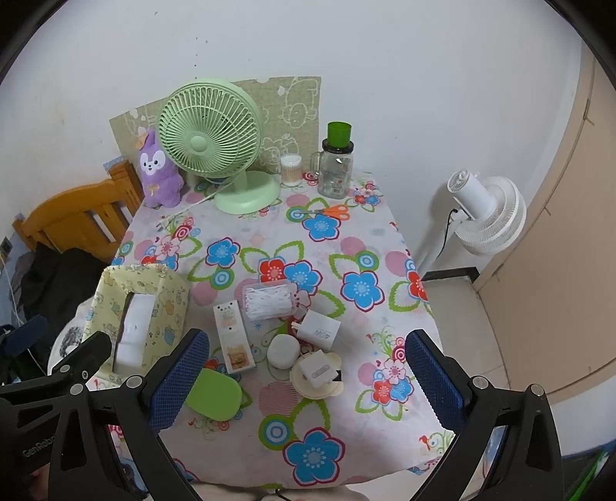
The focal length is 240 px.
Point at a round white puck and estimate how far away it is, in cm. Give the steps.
Pixel: (284, 351)
Edges: (268, 346), (298, 356)
Size in the image = √((298 - 268)² + (356 - 346)²) = 32 px
Physical size ≈ 4.8 cm
Distance = focal length × physical size / size in the image = 240 × 4.8 / 32 = 36.0 cm
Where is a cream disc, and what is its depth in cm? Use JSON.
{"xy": [335, 387], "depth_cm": 31.3}
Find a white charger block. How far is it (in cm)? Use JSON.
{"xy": [320, 329], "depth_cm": 35.0}
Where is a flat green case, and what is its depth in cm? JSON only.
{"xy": [214, 394], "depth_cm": 29.6}
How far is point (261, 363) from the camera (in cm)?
34.2
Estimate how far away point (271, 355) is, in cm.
33.7
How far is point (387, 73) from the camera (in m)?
0.433
